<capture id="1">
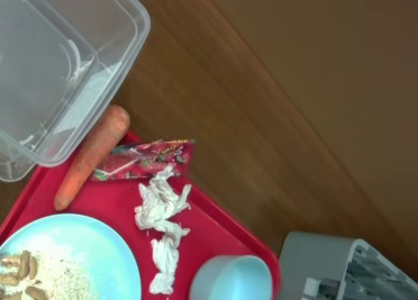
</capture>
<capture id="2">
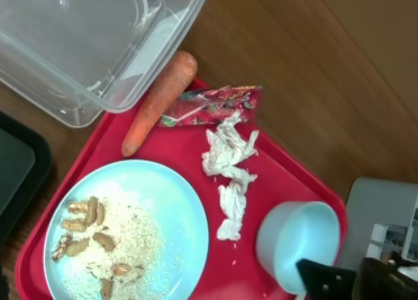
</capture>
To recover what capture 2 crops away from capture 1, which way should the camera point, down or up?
up
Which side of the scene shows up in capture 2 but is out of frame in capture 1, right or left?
left
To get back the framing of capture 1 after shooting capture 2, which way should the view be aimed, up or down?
up
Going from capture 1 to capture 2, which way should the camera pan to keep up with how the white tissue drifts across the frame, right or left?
right
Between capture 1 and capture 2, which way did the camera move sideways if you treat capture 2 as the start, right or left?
right
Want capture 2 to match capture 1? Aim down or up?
up
